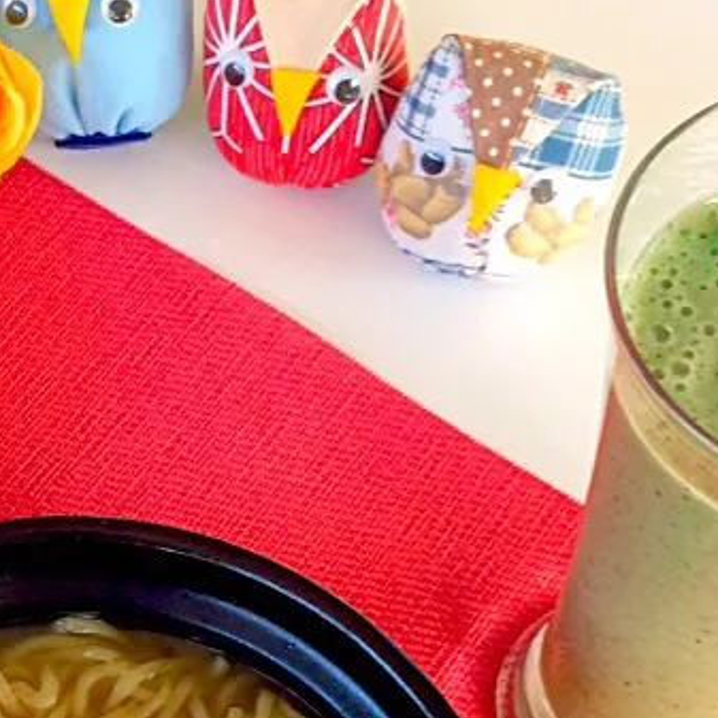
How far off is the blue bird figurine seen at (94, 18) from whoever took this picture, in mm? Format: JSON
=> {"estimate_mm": 632}
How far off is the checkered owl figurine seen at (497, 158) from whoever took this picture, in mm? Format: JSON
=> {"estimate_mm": 605}
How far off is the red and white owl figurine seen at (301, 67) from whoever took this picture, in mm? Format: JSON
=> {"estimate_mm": 622}
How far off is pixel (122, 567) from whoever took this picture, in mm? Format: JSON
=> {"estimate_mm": 529}
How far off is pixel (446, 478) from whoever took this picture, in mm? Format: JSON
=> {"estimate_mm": 615}
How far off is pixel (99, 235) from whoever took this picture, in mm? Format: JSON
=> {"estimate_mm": 653}
